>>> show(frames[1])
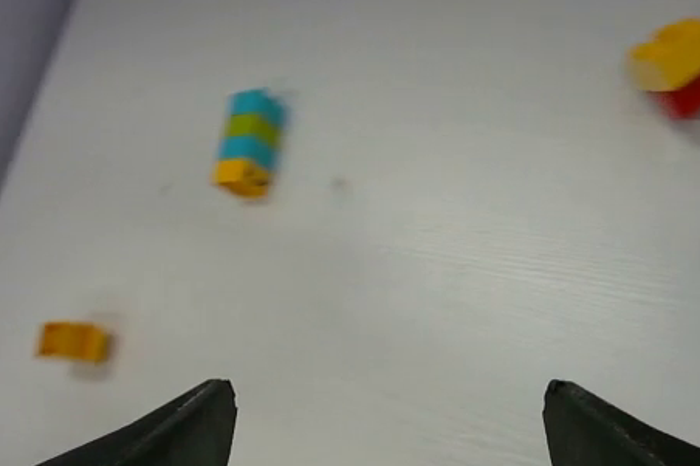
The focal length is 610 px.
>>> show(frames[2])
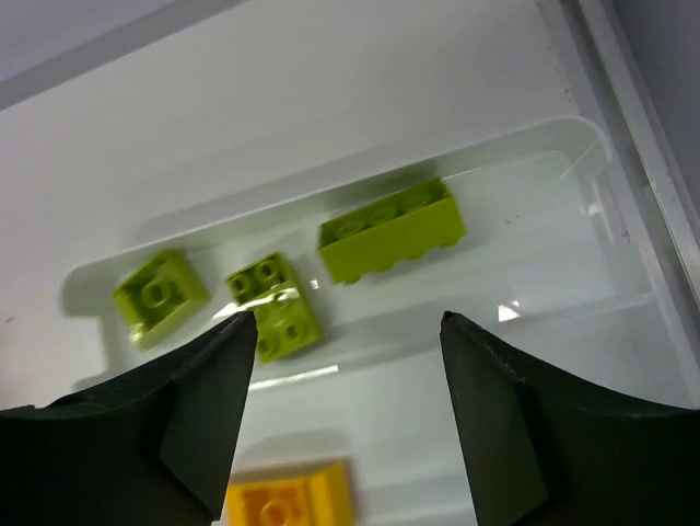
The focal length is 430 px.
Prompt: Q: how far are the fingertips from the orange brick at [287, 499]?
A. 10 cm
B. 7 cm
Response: A. 10 cm

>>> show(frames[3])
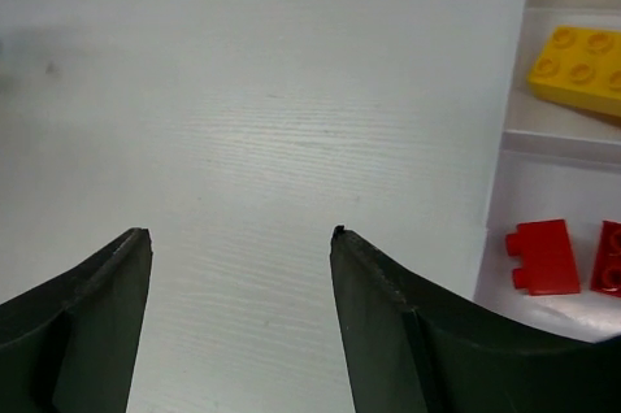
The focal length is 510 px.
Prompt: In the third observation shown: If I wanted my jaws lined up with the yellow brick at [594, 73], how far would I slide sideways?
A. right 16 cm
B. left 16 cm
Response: A. right 16 cm

